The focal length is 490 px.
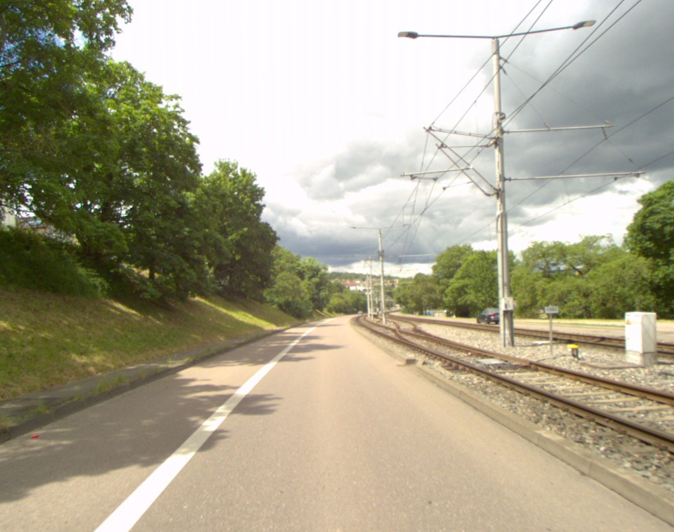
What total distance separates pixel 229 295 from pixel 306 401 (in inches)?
1714

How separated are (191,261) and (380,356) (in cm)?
1653

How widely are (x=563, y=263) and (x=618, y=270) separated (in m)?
10.5

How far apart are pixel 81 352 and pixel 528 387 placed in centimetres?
1134

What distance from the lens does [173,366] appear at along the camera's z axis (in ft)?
43.5

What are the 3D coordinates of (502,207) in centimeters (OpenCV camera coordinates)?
(552, -188, 1709)

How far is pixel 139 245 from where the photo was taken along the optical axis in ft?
86.1

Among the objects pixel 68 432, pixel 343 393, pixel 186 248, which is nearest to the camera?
pixel 68 432

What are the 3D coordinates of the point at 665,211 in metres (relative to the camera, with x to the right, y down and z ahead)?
(34.82, -5.56, 54.69)

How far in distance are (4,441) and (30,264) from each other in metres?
15.1

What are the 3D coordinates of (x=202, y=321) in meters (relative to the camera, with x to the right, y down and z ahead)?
(-8.45, 3.53, 29.83)

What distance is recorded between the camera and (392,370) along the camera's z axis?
13.4 meters

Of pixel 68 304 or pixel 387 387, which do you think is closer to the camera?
pixel 387 387

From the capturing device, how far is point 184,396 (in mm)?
9704

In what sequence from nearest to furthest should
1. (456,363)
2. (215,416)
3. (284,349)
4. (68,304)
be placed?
(215,416) → (456,363) → (68,304) → (284,349)

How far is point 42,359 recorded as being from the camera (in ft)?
36.3

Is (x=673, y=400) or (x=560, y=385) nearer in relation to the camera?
(x=673, y=400)

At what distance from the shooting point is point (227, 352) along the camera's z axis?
19.7 metres

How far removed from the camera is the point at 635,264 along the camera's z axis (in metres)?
51.2

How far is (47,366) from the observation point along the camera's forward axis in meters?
10.8

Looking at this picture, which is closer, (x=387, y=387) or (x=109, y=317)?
(x=387, y=387)

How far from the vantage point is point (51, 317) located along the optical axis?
14961 millimetres

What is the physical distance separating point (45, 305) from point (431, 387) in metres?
13.4
